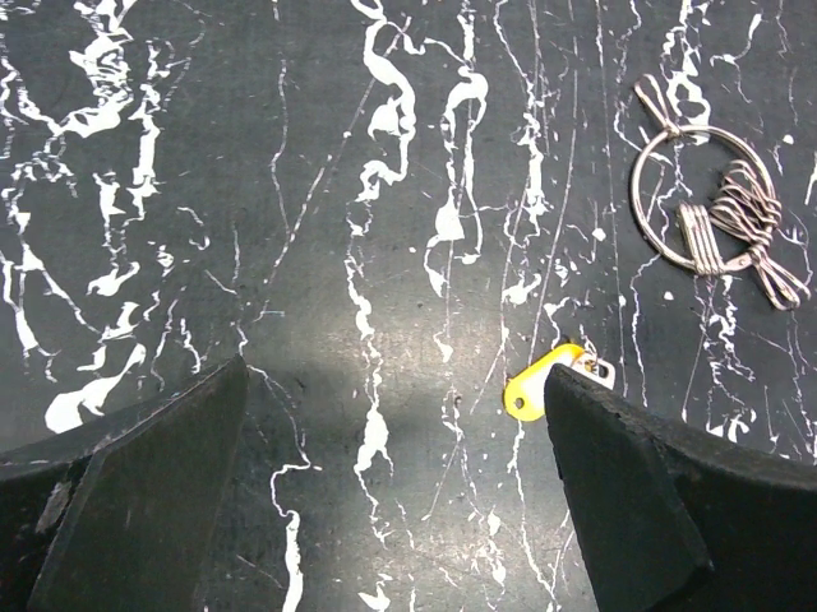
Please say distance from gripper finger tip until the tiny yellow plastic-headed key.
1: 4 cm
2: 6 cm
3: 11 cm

3

